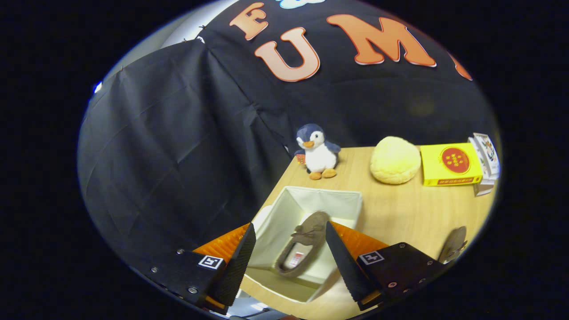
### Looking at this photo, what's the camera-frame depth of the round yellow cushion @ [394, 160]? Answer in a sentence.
Seen from the camera, the round yellow cushion @ [394, 160] lies at a depth of 320 millimeters.

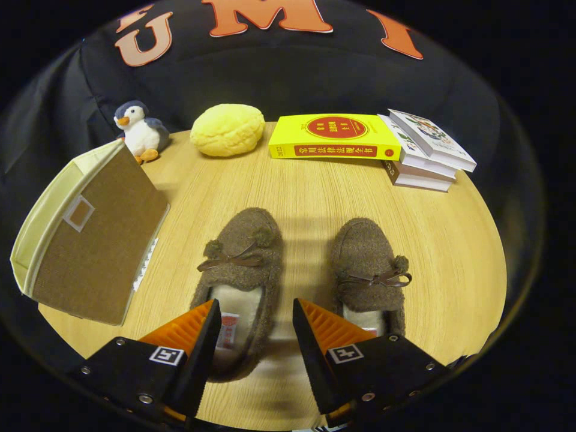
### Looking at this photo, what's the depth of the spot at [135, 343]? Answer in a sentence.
Seen from the camera, the spot at [135, 343] lies at a depth of 51 millimeters.

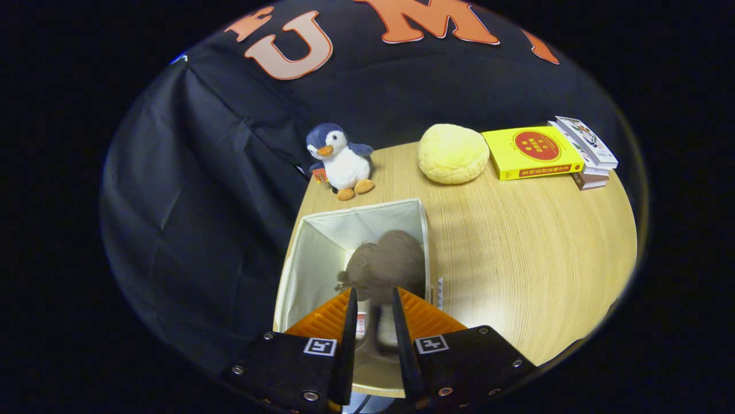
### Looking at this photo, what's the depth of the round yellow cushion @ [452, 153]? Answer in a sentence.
Seen from the camera, the round yellow cushion @ [452, 153] lies at a depth of 332 millimeters.

